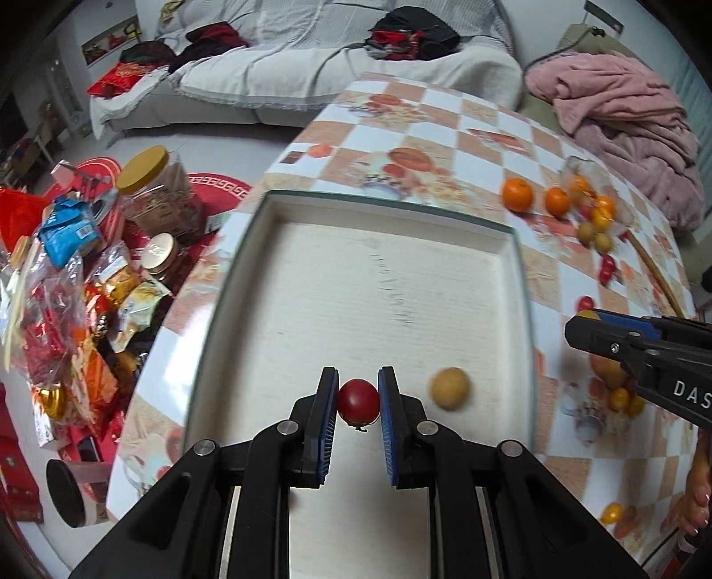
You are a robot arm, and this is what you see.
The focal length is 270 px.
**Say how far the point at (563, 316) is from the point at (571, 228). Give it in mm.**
Around 135 mm.

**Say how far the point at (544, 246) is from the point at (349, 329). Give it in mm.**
Around 221 mm.

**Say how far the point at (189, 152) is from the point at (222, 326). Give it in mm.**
Around 1565 mm.

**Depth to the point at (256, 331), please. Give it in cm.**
About 18.4 cm from the camera.

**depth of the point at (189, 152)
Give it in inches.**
Maybe 45.1 in.

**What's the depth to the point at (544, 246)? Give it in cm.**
The point at (544, 246) sits about 23.6 cm away.

